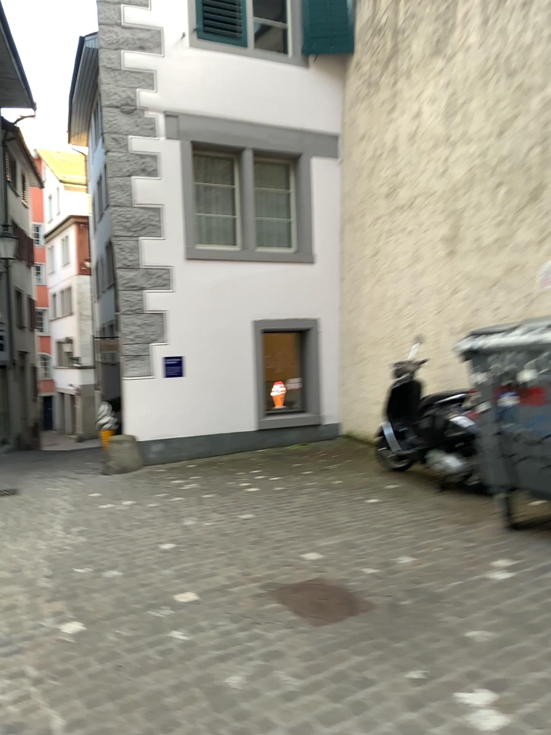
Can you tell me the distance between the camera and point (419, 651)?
7.95 feet

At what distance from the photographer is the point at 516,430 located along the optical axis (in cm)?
363

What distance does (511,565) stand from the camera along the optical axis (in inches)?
126

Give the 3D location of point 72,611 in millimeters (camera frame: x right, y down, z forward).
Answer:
(-1058, 1316, 3178)

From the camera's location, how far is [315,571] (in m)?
3.43

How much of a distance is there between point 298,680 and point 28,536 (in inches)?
125

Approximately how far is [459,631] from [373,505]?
7.40 ft

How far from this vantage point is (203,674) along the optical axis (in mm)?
2418

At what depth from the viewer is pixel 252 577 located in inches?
135

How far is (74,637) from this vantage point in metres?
2.87

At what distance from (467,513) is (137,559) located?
2.27 m

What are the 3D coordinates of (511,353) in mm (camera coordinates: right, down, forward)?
(1465, -39, 3768)

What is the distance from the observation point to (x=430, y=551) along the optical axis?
11.7 ft

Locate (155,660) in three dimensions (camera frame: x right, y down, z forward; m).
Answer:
(-0.50, 1.27, 2.57)

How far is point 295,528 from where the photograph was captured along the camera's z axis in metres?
4.33
